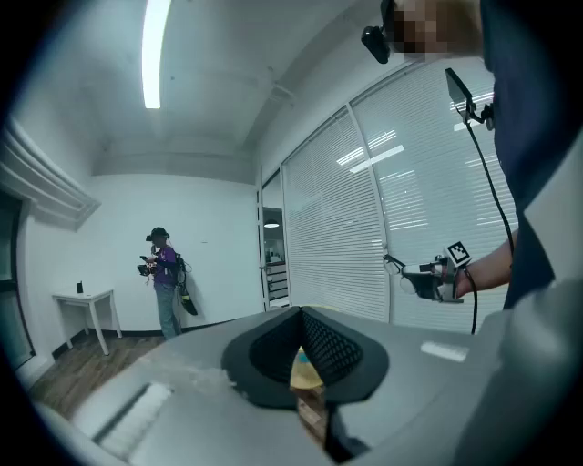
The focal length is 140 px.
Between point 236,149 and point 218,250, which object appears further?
point 236,149

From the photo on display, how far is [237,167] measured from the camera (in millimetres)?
2487

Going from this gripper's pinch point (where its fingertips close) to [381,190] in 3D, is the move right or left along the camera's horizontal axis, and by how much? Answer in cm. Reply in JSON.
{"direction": "right", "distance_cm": 56.0}

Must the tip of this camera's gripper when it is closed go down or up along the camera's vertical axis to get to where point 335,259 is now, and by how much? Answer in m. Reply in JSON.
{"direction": "down", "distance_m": 0.157}

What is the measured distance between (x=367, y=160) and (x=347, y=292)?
3.314ft

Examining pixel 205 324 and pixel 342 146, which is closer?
pixel 342 146

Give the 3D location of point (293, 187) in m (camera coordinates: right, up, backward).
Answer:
(-0.010, 0.563, -1.571)

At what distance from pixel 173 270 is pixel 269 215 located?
3020 mm

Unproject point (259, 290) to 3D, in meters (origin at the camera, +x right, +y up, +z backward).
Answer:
(-0.636, -1.011, -2.325)

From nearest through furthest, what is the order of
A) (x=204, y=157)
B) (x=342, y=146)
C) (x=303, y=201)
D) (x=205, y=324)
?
(x=342, y=146) < (x=303, y=201) < (x=205, y=324) < (x=204, y=157)

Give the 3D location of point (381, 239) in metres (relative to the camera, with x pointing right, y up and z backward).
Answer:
(0.561, -0.034, -0.808)

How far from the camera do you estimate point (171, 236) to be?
1.66m

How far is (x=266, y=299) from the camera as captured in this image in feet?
6.79

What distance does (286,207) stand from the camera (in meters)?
1.69

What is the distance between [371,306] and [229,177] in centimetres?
283.4

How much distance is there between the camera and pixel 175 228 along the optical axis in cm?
170.1

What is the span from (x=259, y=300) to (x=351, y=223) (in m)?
2.11

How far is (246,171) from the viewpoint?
258.9 centimetres

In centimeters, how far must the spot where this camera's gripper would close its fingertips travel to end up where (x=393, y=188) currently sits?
93.6

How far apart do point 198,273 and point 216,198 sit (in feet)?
4.12

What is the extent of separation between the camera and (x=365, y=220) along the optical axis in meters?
0.90

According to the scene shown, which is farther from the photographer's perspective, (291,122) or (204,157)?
(204,157)

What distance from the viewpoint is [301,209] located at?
1.47m

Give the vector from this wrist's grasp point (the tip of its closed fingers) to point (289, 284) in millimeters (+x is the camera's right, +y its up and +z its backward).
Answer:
(-74, -557, -1512)

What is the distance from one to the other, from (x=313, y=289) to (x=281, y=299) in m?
1.81

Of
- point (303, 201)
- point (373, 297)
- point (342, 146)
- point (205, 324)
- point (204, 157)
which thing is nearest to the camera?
point (373, 297)

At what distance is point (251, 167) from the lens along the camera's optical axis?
2672 millimetres
